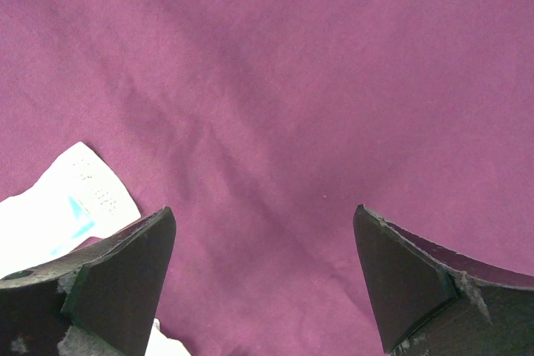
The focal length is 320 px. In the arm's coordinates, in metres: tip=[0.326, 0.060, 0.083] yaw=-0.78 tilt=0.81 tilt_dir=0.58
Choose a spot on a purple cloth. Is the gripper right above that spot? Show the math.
Purple cloth: at (271, 111)
Spot straight below the gripper: (242, 193)
Offset right in the image: about 0.021 m
Offset up in the image: about 0.056 m
Image right, in the arm's axes = (cos(yaw), sin(yaw)) = (cos(-0.78), sin(-0.78)) = (0.711, -0.703)
Image up, in the arm's axes = (-sin(yaw), cos(yaw)) = (0.703, 0.711)
Move = offset right * image right + offset up * image up = 0.021 * (0.711, -0.703) + 0.056 * (0.703, 0.711) = (0.054, 0.025) m
New position = tip + move = (0.326, 0.060) + (0.054, 0.025) = (0.380, 0.085) m
Distance to move = sqrt(0.054^2 + 0.025^2) = 0.060 m
Lined up (within 0.02 m)? 0.060 >= 0.02, so no
